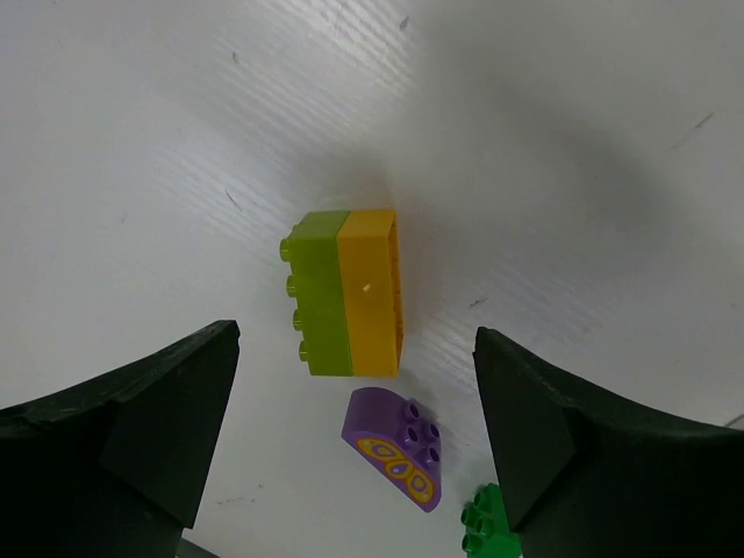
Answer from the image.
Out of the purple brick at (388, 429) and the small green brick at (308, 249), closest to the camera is the small green brick.
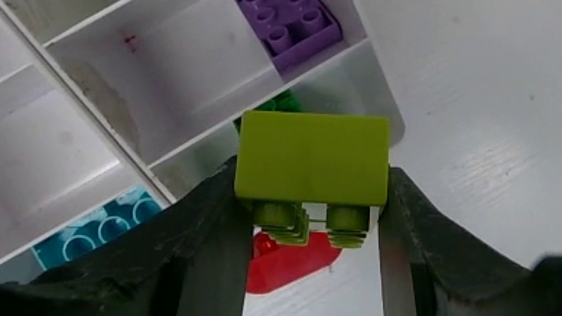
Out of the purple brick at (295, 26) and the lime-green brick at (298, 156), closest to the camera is the lime-green brick.
